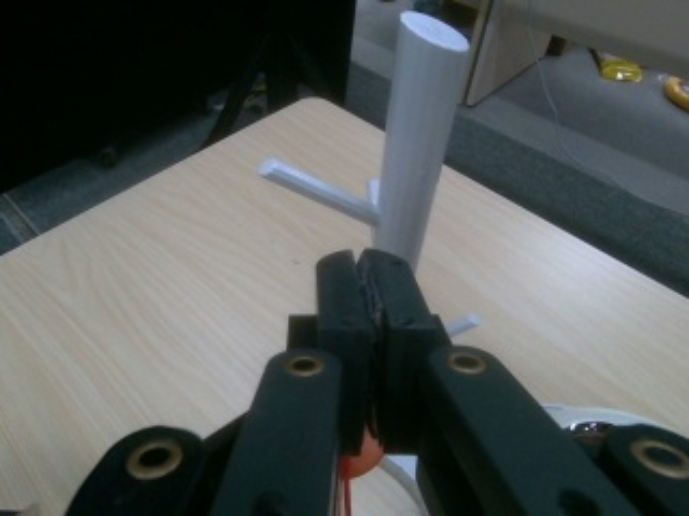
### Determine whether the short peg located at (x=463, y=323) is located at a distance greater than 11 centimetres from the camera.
yes

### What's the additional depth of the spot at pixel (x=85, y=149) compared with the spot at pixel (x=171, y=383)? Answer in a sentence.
The front-to-back separation from the spot at pixel (x=171, y=383) back to the spot at pixel (x=85, y=149) is 97.9 centimetres.

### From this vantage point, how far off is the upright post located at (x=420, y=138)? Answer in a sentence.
The camera's distance to the upright post located at (x=420, y=138) comes out to 14.3 centimetres.

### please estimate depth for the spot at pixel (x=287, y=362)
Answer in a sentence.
Along the camera's viewing axis, the spot at pixel (x=287, y=362) is 7.2 centimetres out.

